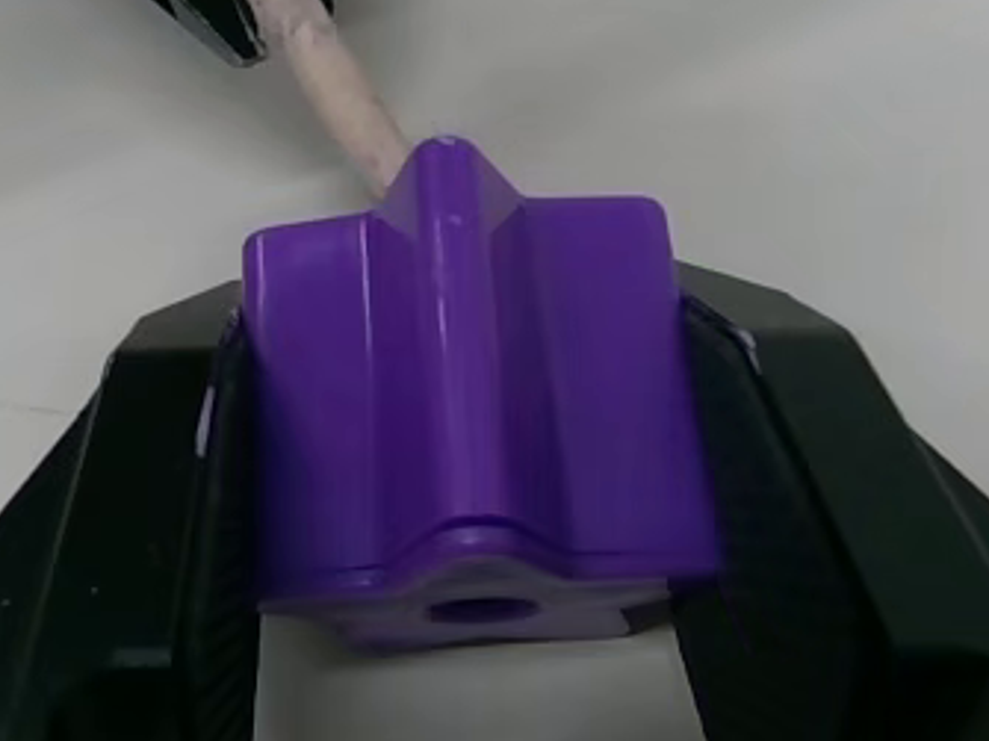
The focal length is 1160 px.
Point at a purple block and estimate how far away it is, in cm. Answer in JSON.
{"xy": [476, 438], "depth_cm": 6.9}
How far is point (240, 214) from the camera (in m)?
0.113
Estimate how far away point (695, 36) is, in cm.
11.4
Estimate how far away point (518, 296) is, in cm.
7.8
